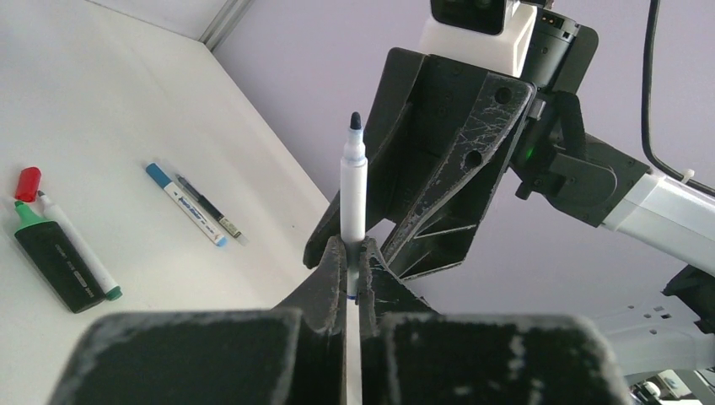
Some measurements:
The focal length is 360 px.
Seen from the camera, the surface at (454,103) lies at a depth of 18.5 centimetres.
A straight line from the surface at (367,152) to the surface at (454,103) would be 5.2 centimetres long.
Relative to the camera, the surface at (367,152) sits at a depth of 18.5 centimetres.
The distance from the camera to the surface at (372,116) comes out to 19.2 centimetres.
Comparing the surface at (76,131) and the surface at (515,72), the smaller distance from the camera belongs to the surface at (515,72).
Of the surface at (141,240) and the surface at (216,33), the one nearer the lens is the surface at (141,240).
